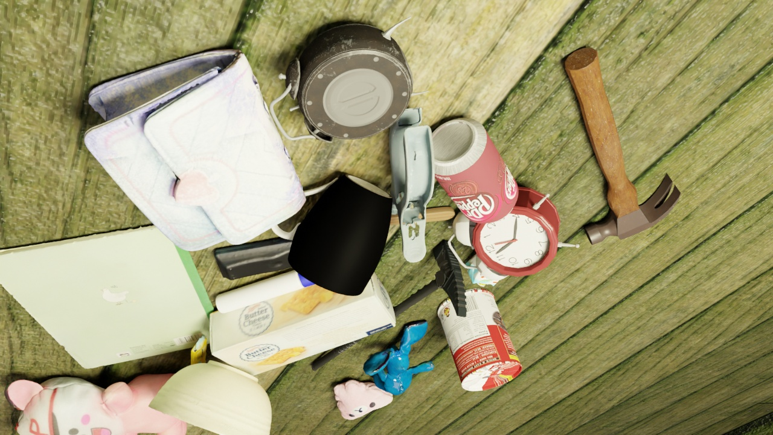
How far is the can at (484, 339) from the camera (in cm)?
78.6
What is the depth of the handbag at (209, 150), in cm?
45.4
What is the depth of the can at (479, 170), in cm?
54.4
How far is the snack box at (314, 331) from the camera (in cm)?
68.8
